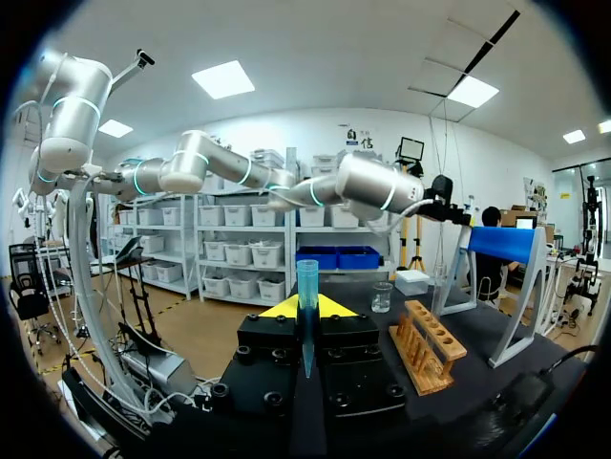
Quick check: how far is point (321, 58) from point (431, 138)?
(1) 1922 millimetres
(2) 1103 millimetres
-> 1
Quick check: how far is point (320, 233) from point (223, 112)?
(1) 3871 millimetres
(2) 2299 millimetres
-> 2
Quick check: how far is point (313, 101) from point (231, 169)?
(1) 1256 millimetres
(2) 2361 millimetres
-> 2
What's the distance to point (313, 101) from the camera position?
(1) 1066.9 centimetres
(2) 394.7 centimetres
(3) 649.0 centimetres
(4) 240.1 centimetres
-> 4
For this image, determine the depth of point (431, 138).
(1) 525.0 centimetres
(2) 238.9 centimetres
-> 2
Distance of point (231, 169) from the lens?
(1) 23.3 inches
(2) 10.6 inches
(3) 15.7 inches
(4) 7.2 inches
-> 1
